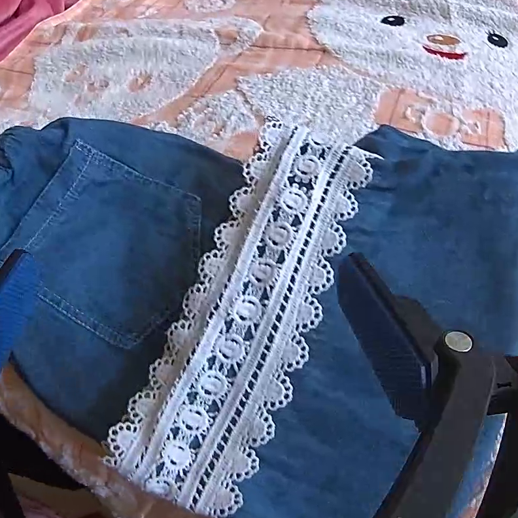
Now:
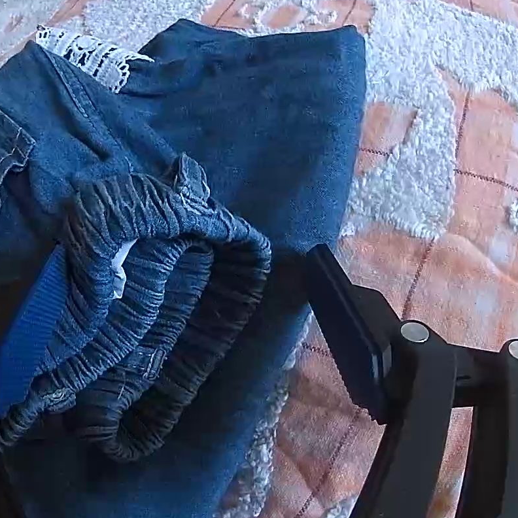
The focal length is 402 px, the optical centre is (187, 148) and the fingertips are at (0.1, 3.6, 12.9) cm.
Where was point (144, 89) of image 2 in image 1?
[384, 184]
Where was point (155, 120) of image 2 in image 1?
[392, 208]
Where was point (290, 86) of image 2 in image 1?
[500, 191]
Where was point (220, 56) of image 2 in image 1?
[446, 162]
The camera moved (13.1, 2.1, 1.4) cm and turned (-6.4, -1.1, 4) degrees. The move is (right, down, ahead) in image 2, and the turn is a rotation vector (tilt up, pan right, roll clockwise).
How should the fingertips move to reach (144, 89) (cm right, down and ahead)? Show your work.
Match in image 1: (384, 184)
Lens distortion: too large to triangulate
Depth by eye: about 17.0 cm
Right of the camera = (x - centre x) * depth / focal length = (144 - 187) * 17.0 / 402 = -1.8 cm
Down from the camera = (y - centre y) * depth / focal length = (89 - 148) * 17.0 / 402 = -2.5 cm
From the fingertips = (right, down, depth) - fingertips = (-1.8, -2.5, 17.0) - (0.1, 3.6, 12.9) = (-1.9, -6.1, 4.1) cm
Would closing now pinch that exact spot? no
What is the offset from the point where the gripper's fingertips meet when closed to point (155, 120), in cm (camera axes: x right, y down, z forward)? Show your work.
Match in image 1: (392, 208)
Lens distortion: too large to triangulate
Depth by eye: about 16.3 cm
Right of the camera = (x - centre x) * depth / focal length = (155 - 187) * 16.3 / 402 = -1.3 cm
Down from the camera = (y - centre y) * depth / focal length = (120 - 148) * 16.3 / 402 = -1.1 cm
From the fingertips = (right, down, depth) - fingertips = (-1.3, -1.1, 16.3) - (0.1, 3.6, 12.9) = (-1.4, -4.7, 3.4) cm
Would closing now pinch that exact spot? no
